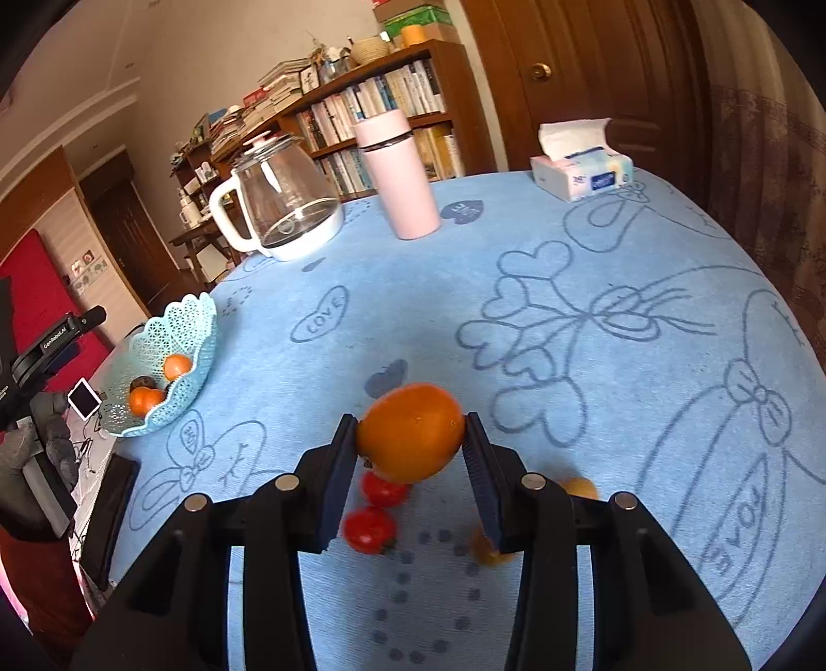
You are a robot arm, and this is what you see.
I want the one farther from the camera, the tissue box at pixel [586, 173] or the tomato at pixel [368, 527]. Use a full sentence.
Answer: Of the tissue box at pixel [586, 173] and the tomato at pixel [368, 527], the more distant from the viewpoint is the tissue box.
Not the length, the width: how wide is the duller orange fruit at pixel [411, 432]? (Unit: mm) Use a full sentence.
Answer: The width across the duller orange fruit at pixel [411, 432] works out to 37 mm.
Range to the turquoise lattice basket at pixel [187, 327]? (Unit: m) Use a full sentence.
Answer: The distance from the camera to the turquoise lattice basket at pixel [187, 327] is 0.358 m.
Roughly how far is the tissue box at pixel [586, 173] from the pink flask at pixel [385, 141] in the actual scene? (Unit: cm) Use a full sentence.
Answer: The tissue box at pixel [586, 173] and the pink flask at pixel [385, 141] are 25.2 cm apart.
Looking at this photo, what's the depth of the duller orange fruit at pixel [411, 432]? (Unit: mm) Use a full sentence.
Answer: Looking through the camera, the duller orange fruit at pixel [411, 432] is about 102 mm away.
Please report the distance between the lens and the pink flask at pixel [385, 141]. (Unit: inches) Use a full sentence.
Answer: The depth of the pink flask at pixel [385, 141] is 11.8 in.
